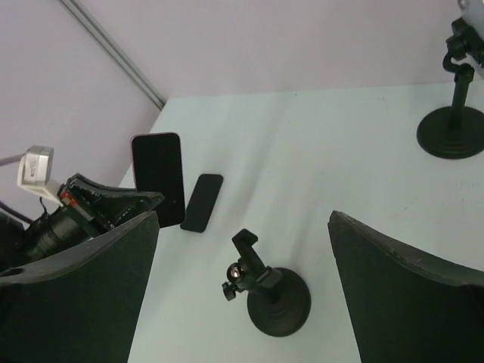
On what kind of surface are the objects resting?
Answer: The objects are resting on a plain white tabletop.
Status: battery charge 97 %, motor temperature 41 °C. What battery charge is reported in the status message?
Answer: The battery charge is 97 %.
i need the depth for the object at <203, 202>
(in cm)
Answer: 69.7
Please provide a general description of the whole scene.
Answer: A white tabletop is seen from above, with the dark fingers of a gripper extending in from the lower edge. Two dark stands with round bases rest on the table, along with a flat black rectangular object. At the left, another robotic gripper is beside an upright black rectangular object.
